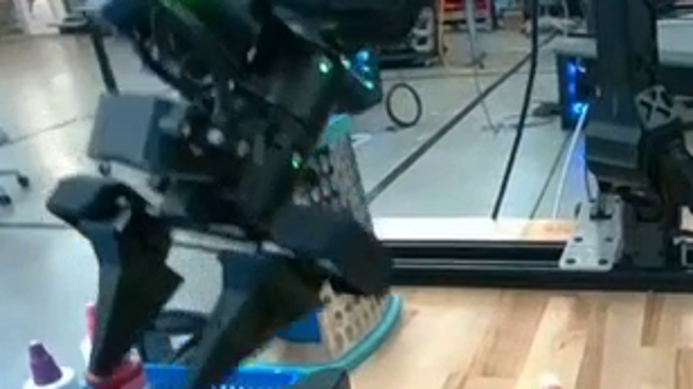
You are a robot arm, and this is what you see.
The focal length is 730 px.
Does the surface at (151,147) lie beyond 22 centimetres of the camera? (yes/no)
yes
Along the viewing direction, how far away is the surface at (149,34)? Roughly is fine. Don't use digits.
thirty-nine centimetres
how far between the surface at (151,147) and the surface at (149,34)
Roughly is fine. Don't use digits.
seven centimetres
